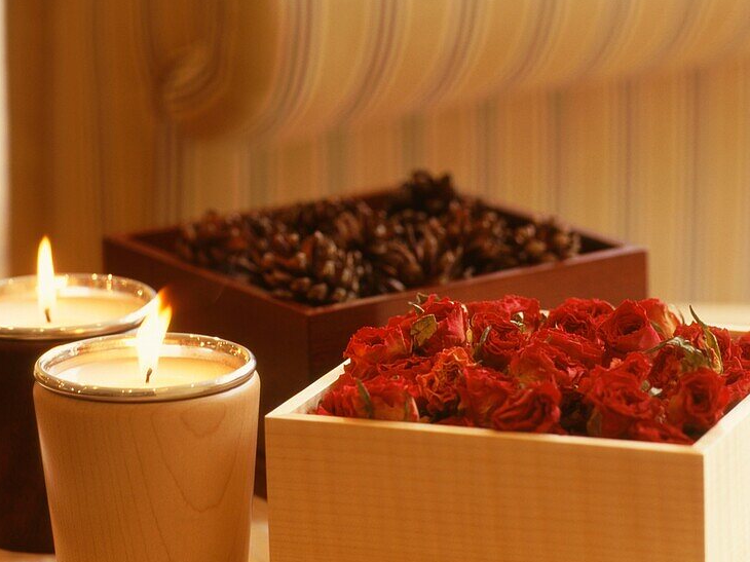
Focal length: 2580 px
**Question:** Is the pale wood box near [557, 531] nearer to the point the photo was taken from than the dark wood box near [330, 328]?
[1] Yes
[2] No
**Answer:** 1

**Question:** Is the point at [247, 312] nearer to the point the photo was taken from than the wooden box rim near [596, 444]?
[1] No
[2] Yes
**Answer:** 1

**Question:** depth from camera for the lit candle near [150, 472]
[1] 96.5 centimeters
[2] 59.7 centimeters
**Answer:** 1

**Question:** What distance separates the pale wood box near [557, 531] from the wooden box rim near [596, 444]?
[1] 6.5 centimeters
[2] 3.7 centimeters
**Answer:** 2

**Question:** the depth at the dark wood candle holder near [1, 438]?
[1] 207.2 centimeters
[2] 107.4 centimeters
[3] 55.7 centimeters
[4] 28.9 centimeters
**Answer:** 2

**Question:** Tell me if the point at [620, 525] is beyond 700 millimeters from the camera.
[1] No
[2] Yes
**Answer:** 2

